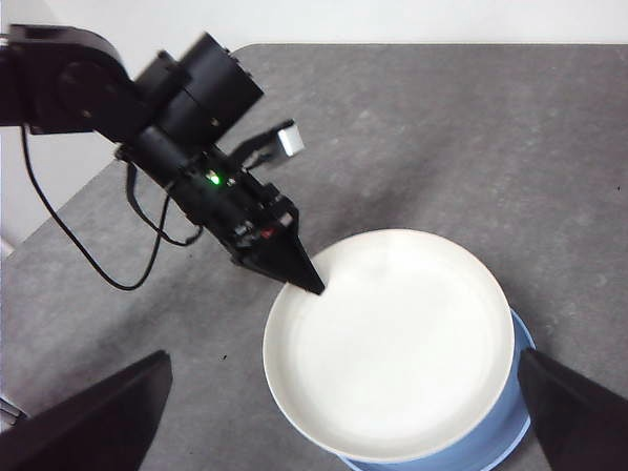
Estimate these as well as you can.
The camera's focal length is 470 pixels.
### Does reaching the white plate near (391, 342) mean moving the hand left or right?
right

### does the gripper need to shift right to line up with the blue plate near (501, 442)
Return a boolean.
true

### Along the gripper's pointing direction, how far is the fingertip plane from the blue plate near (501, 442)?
~7.5 in

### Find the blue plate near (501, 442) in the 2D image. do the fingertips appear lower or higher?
higher

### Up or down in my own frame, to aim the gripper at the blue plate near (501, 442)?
down

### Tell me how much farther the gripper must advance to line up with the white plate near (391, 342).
~9.1 in

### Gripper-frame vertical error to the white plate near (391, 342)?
down by 5.5 in

